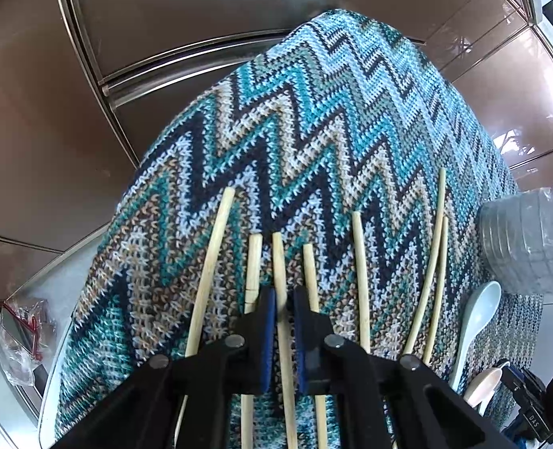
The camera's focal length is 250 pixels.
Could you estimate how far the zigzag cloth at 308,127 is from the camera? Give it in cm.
I'd say 14.3 centimetres.

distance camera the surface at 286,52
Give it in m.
0.154 metres, roughly.

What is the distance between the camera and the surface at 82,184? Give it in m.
Depth: 0.261 metres.

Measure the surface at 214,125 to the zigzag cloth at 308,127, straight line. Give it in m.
They're about 0.057 metres apart.

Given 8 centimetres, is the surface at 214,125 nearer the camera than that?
No.

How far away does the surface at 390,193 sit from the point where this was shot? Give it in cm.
I'd estimate 15.4 centimetres.

